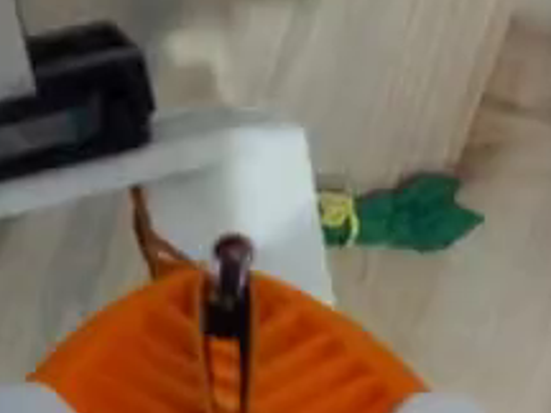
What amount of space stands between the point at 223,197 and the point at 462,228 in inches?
8.03

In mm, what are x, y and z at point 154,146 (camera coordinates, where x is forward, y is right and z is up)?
(197, -26, 13)

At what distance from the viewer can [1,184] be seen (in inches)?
7.40

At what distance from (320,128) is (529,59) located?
95 millimetres

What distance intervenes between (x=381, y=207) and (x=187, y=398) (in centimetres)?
24.5

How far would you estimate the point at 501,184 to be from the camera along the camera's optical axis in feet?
1.399

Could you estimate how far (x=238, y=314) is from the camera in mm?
186

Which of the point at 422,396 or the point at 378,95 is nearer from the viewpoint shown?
the point at 422,396

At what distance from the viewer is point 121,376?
0.165 metres

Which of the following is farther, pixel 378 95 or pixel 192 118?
pixel 378 95

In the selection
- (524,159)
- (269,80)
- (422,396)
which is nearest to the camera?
(422,396)

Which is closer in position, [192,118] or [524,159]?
[192,118]

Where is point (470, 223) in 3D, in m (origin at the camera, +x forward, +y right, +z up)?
(0.396, 0.081, -0.007)

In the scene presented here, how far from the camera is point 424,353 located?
441 mm

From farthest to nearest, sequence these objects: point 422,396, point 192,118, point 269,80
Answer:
point 269,80 > point 192,118 > point 422,396

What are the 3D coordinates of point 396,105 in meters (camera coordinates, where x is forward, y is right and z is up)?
(0.407, 0.051, 0.043)

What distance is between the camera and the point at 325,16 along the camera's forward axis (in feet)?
1.280

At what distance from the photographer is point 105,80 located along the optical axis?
0.191 m

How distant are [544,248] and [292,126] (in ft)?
0.841

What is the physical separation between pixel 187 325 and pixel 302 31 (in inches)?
9.24

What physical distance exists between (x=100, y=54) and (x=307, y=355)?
7.6 centimetres

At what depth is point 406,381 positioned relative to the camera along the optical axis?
0.556 feet

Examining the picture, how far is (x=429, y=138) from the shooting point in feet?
1.357
